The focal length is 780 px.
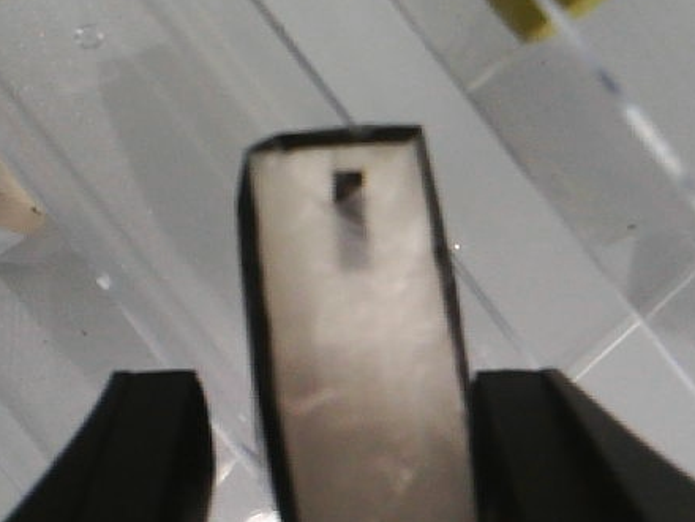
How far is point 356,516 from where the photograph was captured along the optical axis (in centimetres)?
9.1

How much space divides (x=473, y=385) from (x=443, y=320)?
23 millimetres

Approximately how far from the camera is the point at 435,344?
93mm

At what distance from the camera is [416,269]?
0.092 m

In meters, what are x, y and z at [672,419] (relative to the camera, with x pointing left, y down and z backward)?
(-0.109, 0.053, -0.270)

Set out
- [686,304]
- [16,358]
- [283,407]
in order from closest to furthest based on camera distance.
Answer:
1. [283,407]
2. [16,358]
3. [686,304]

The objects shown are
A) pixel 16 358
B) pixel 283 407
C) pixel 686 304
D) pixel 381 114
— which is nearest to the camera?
pixel 283 407

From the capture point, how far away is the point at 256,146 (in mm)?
92

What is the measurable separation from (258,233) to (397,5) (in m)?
0.185

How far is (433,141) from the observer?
25.6cm

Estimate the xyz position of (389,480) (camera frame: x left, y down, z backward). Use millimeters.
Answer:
(-5, 25, -91)

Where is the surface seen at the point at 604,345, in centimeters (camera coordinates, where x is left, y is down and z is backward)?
(-8.6, 2.8, -26.6)

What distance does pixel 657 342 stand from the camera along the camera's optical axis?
270mm

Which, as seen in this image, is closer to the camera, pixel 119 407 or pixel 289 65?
pixel 119 407

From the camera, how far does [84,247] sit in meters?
0.230

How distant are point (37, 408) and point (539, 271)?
0.534 ft

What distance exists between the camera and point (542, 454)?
0.315 feet

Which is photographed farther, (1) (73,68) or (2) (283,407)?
(1) (73,68)

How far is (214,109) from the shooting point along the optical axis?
23.9 cm

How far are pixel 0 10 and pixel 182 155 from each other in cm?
6.7

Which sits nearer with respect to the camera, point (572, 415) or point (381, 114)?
point (572, 415)

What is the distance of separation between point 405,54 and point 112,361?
0.440ft

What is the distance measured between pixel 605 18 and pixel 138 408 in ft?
0.754
